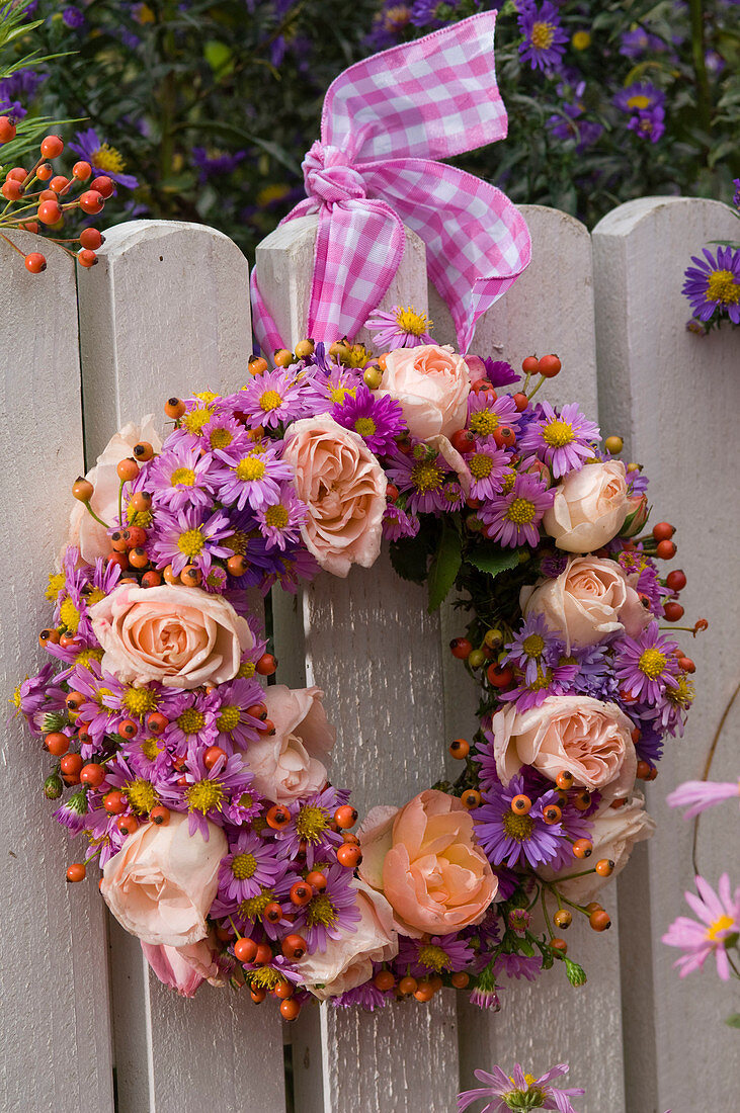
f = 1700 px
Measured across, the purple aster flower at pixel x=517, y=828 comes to 0.04 meters.
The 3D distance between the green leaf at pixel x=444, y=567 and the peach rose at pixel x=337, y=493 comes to 0.08 meters.
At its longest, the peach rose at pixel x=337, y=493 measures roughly 0.06 meters.
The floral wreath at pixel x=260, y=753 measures 0.28 meters across.
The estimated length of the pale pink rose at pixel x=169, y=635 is 0.06 meters.
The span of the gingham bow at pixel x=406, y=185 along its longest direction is 0.15 meters.
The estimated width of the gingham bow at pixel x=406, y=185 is 0.10 meters.
